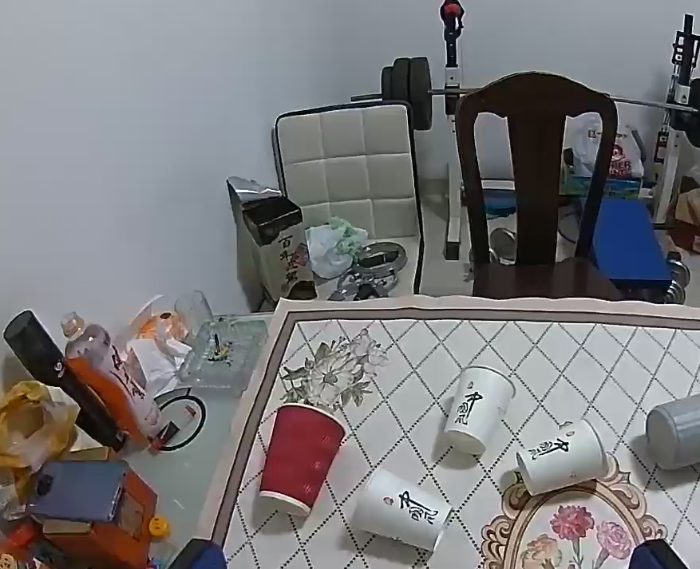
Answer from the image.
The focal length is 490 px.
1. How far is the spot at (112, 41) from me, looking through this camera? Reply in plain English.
It's roughly 718 mm from the lens.
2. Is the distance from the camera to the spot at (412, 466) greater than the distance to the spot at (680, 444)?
Yes
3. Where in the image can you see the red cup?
(299, 459)
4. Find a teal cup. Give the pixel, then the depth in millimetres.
I can't spot any teal cup.
